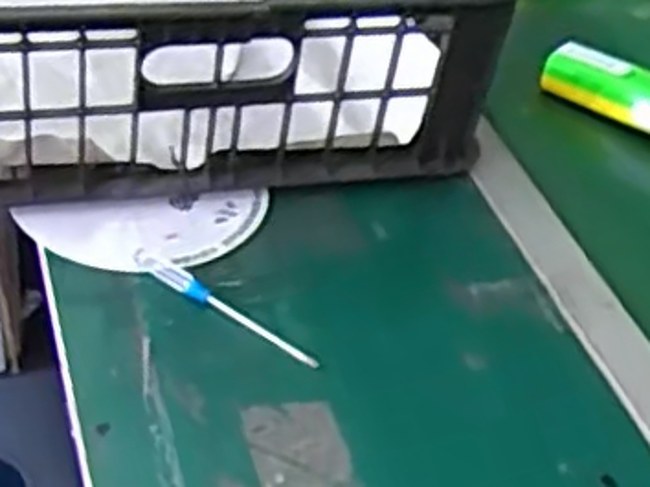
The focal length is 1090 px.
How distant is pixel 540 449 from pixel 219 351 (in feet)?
0.596

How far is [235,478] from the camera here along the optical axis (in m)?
0.543

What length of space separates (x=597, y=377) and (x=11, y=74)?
1.414 ft

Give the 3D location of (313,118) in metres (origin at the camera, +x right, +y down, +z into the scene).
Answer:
(-0.008, -0.080, 0.710)

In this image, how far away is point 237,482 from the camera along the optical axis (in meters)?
0.541

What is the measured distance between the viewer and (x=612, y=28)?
44.49 inches

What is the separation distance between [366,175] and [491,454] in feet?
0.776

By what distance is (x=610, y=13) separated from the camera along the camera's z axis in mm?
1123

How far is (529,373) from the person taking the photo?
63.3 cm

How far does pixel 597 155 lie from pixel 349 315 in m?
0.351

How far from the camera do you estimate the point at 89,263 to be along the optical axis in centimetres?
65.4

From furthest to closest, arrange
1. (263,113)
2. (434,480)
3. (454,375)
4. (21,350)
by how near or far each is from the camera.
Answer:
1. (21,350)
2. (263,113)
3. (454,375)
4. (434,480)

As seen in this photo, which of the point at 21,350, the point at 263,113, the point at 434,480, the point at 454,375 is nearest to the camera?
the point at 434,480

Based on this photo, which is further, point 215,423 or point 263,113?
point 263,113

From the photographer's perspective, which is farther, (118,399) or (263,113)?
(263,113)

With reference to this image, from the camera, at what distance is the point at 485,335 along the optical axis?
65.8 cm

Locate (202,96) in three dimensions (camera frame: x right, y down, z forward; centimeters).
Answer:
(-7.4, -8.9, 66.3)

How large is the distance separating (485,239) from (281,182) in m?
0.139

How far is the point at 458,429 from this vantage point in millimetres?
594

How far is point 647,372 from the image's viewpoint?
0.641 meters

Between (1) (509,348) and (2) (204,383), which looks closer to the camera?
(2) (204,383)

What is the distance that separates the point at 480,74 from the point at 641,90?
0.595ft

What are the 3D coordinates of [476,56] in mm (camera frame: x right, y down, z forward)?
(97, -120, 723)
